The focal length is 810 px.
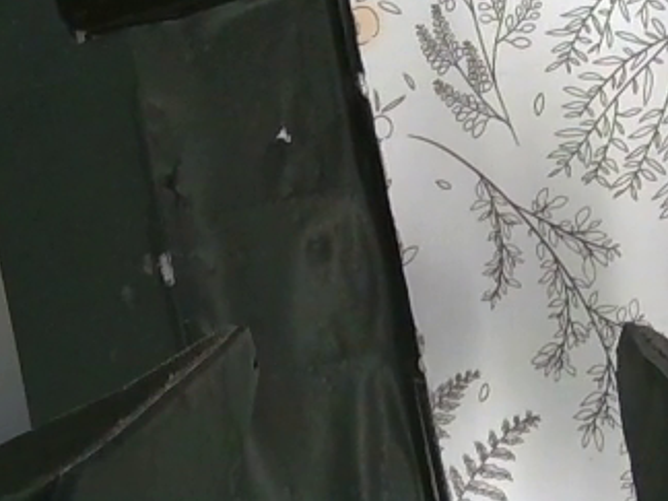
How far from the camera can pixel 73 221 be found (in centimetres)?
25.8

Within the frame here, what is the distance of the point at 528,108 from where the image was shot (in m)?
0.213

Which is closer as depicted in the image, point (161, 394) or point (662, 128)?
point (161, 394)

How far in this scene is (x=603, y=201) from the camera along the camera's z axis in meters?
0.208

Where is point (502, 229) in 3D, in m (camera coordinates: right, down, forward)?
(0.046, -0.006, 0.216)

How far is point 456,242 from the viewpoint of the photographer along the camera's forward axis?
0.220m

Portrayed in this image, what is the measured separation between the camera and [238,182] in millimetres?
242

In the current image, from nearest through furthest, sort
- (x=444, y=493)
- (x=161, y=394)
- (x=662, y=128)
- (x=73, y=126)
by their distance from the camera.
(x=161, y=394)
(x=662, y=128)
(x=444, y=493)
(x=73, y=126)

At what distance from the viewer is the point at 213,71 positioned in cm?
24.4

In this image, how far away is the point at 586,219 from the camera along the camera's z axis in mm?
209

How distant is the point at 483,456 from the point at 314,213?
0.273ft

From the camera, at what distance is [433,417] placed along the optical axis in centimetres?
22.5

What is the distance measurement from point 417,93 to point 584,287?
70 millimetres

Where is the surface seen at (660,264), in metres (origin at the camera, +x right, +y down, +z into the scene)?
(0.086, 0.004, 0.204)

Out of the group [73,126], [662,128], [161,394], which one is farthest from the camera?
[73,126]

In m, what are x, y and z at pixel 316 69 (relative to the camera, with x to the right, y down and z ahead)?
(-0.005, -0.052, 0.236)

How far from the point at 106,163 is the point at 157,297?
0.143ft

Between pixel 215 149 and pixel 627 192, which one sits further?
pixel 215 149

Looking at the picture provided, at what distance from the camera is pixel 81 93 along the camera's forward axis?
25.6 cm

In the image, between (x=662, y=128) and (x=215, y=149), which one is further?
(x=215, y=149)

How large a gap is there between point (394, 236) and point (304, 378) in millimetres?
49

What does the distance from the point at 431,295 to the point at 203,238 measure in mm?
71
